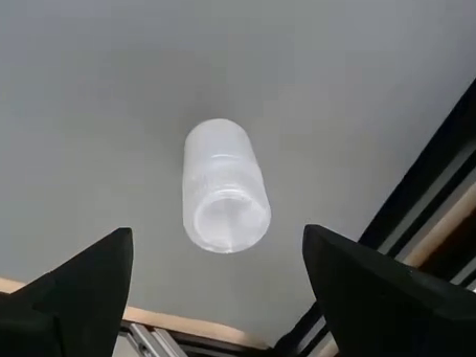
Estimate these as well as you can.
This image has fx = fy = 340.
Moving straight along its axis, the tool tip reaches the level of the black frame rail seen at (446, 179) after 63 mm.
The side of the gripper that the black frame rail seen at (446, 179) is on is the right.
